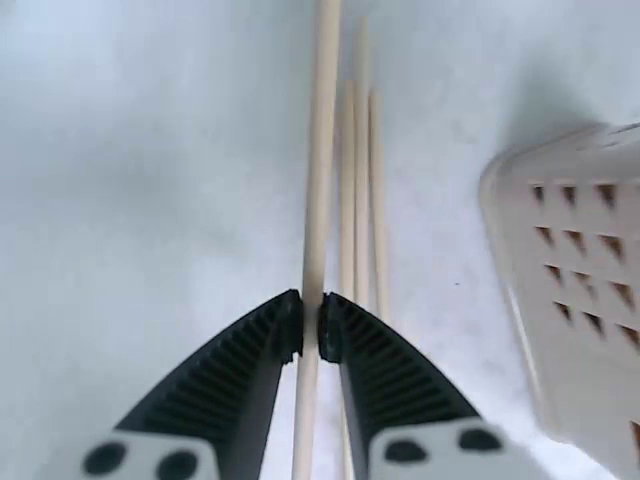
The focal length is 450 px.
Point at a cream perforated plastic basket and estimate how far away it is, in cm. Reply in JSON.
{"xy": [561, 200], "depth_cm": 16.6}
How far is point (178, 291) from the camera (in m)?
0.180
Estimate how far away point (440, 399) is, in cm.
9.0
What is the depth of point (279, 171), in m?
0.183
